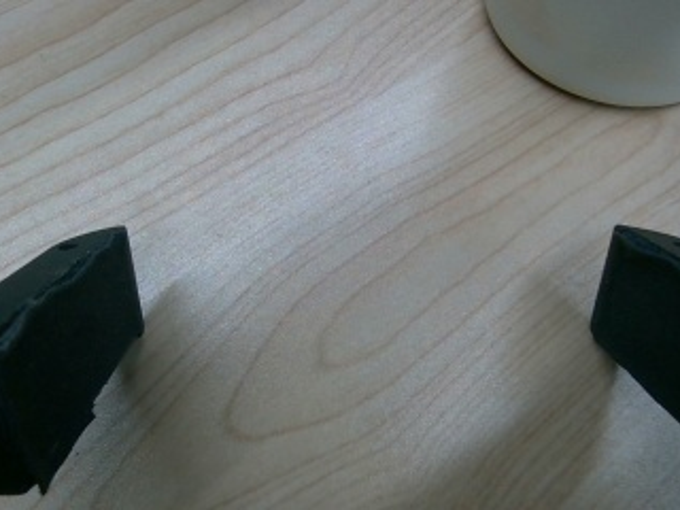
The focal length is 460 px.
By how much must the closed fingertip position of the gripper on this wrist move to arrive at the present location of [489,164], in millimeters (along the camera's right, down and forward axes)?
(28, -24, 2)

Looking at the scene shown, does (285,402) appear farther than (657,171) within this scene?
No

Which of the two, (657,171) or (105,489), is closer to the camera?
(105,489)

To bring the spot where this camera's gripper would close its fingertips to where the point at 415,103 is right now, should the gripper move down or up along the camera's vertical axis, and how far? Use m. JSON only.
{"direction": "up", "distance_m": 0.041}

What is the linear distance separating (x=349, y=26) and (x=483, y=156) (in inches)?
2.11

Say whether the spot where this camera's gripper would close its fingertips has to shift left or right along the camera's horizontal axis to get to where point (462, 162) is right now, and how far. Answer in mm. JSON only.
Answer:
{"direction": "right", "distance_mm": 22}

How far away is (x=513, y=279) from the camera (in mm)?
103

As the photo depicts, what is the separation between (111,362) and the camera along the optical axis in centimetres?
7.4

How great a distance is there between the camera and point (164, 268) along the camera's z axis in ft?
0.332

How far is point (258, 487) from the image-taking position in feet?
0.282

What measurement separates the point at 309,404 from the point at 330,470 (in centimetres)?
1.3

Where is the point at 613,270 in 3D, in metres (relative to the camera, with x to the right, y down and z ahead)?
(0.048, 0.003, 0.081)

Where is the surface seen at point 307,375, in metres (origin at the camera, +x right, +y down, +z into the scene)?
(-0.007, 0.024, 0.094)

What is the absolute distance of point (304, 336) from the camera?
0.317 feet

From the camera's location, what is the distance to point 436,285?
102 mm

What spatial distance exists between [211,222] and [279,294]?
2.4 centimetres

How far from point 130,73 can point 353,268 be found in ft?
0.261

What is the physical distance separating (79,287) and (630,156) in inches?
4.92

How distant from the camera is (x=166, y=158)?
11.1 cm

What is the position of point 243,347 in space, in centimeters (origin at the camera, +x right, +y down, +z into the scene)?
(-2.0, 1.9, 9.6)

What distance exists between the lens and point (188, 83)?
120 mm

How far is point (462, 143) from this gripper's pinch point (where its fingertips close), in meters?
0.038

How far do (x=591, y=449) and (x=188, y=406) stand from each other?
0.262 feet

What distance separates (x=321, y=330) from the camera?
97 mm
